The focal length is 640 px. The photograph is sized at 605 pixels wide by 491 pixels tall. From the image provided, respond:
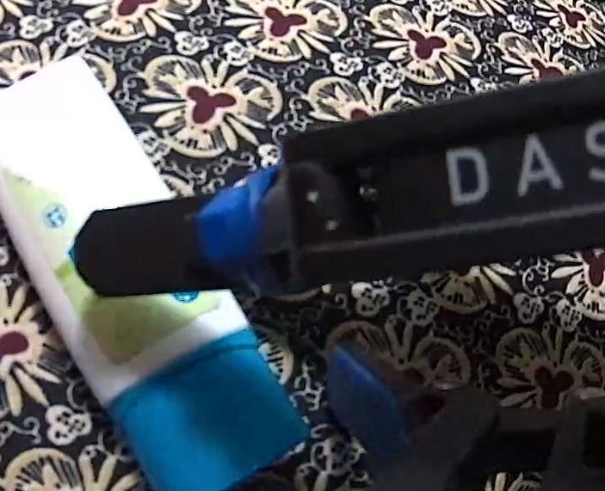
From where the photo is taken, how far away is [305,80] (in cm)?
20.6

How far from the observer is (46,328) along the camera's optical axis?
0.499 ft

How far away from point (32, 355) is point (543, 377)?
0.145 metres

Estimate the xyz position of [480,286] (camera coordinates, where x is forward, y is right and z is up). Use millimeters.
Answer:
(189, 54, -13)

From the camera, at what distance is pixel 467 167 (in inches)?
2.62

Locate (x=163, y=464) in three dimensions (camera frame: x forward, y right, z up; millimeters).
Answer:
(132, -29, -48)

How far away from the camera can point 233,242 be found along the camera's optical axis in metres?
0.103

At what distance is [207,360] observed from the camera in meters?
0.137

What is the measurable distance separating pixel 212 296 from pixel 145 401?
0.028 m

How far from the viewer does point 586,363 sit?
188 mm

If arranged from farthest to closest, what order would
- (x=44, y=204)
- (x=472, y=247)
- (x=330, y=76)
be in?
(x=330, y=76) → (x=44, y=204) → (x=472, y=247)

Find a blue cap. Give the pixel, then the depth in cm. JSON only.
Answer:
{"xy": [210, 420], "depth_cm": 13.4}

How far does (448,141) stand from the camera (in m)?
0.067

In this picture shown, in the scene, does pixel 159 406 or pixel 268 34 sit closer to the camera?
pixel 159 406

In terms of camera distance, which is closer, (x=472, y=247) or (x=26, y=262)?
(x=472, y=247)

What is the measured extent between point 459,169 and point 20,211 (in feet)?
0.383

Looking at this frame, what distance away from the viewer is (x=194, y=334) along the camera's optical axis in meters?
0.138

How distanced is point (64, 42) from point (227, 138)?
0.207 ft
